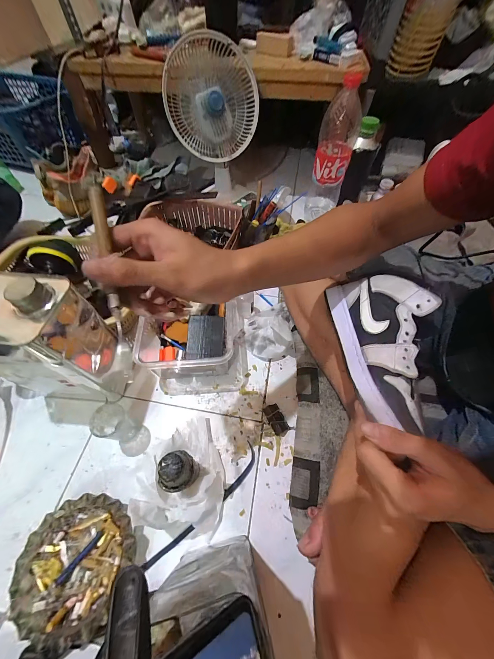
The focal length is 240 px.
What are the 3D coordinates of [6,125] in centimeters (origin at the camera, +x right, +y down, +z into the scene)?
(-76.0, -64.6, 77.2)

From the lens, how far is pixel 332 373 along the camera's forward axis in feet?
1.48

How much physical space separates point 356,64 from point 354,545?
0.92m

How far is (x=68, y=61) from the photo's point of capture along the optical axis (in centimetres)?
58.9

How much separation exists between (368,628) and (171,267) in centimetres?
33.2

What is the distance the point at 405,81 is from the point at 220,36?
1.611 ft

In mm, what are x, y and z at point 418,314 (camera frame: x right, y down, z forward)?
(221, -19, 315)

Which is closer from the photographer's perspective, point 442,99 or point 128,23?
point 128,23

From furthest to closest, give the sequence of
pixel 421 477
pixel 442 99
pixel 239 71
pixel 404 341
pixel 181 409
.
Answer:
1. pixel 442 99
2. pixel 239 71
3. pixel 181 409
4. pixel 404 341
5. pixel 421 477

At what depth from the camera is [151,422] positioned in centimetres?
45.2

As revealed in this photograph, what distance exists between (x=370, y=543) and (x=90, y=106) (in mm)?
1147

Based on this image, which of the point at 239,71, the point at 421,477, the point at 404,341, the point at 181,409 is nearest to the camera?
the point at 421,477

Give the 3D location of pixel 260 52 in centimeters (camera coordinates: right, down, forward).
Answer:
(3.4, -69.7, 61.4)

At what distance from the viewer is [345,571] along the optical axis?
229mm

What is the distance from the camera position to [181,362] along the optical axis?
409mm

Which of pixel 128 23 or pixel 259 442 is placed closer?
pixel 259 442

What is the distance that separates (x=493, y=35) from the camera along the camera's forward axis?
1.881ft

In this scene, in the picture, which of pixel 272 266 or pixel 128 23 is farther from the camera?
pixel 128 23

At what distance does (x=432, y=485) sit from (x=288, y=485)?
0.25 meters

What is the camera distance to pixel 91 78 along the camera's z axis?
618 mm

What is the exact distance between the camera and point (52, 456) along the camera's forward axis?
41.9 centimetres

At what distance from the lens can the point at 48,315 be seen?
315 millimetres

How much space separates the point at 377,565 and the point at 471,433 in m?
0.22
